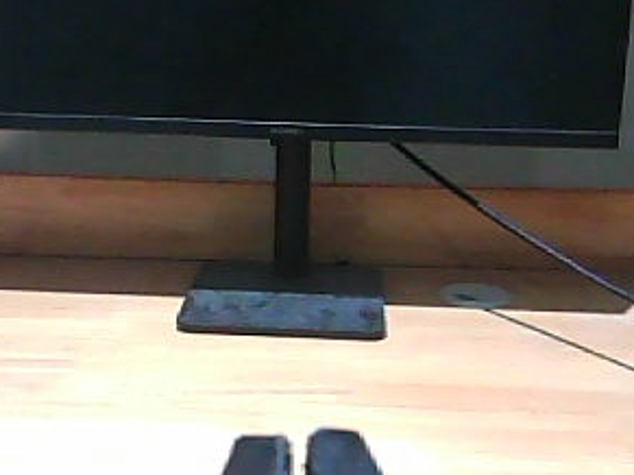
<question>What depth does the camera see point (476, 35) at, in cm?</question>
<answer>Somewhere near 86.2 centimeters.</answer>
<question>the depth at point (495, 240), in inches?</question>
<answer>Estimated at 41.2 inches.</answer>
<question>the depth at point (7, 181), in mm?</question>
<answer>Approximately 1004 millimeters.</answer>
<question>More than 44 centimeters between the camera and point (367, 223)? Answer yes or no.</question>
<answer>yes</answer>
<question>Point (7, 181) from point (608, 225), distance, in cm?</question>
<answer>The distance is about 57.5 centimeters.</answer>
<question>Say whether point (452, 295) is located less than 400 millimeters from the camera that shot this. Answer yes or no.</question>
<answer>no</answer>
